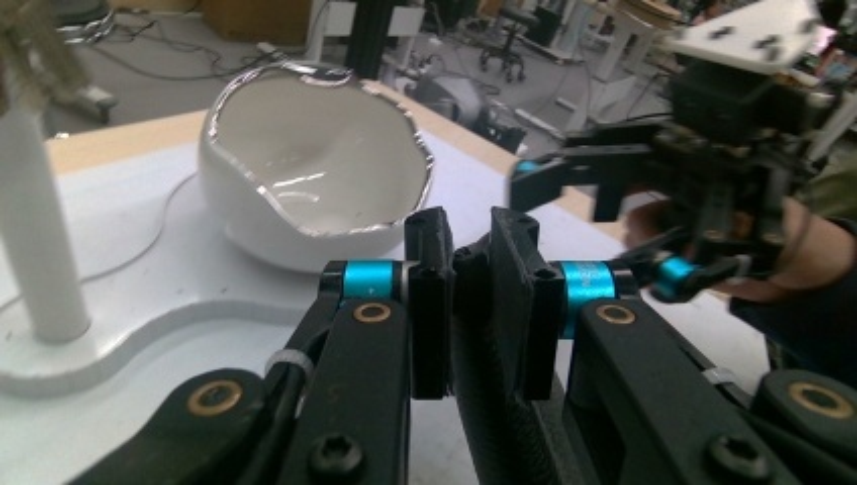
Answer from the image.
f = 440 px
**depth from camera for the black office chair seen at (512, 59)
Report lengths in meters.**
about 3.47 metres

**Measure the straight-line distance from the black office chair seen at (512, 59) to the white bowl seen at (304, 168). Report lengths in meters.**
about 3.55 metres

